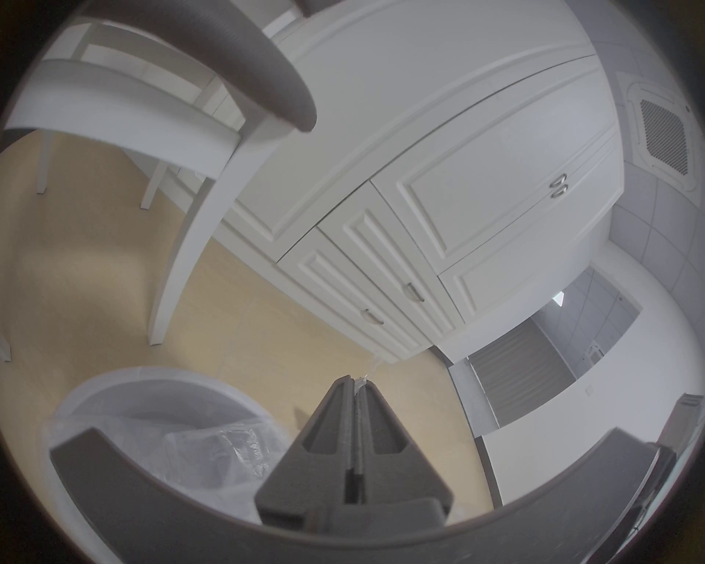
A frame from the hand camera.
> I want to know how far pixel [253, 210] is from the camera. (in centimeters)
46.2 centimeters
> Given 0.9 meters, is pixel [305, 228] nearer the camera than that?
Yes
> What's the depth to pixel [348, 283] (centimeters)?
62.9 centimeters
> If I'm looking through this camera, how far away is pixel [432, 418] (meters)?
0.999 meters
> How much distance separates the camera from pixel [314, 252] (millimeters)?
553 millimeters
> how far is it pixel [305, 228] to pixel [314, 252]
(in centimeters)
7.7 centimeters
